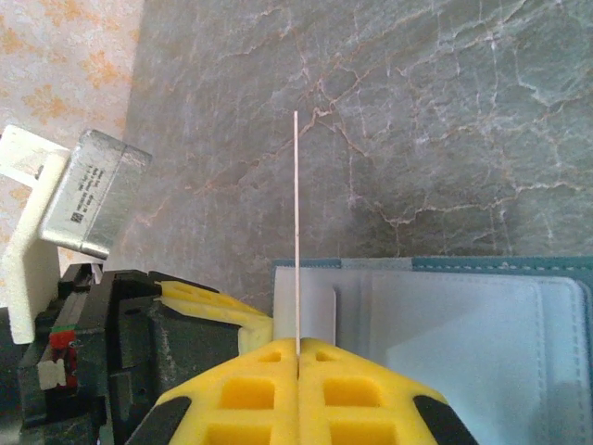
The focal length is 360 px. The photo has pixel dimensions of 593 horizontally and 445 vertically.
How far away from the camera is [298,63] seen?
0.201 metres

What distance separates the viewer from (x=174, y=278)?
0.631 ft

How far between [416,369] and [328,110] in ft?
0.395

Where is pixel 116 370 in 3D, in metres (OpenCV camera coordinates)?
(-0.070, 0.057, 0.136)

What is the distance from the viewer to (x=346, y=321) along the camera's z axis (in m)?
0.151

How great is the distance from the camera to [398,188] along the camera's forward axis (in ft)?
0.461

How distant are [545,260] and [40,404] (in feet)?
0.509

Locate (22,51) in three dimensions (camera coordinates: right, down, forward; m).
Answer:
(-0.395, -0.239, 0.512)

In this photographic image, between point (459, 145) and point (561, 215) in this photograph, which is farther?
point (459, 145)

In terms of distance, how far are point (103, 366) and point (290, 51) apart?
0.181m

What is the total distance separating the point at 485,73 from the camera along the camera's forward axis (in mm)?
118

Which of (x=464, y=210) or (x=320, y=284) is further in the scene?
(x=320, y=284)

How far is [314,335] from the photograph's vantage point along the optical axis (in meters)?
0.161

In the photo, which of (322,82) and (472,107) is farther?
(322,82)

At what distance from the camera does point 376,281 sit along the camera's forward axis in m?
0.141

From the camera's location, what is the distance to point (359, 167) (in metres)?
0.157
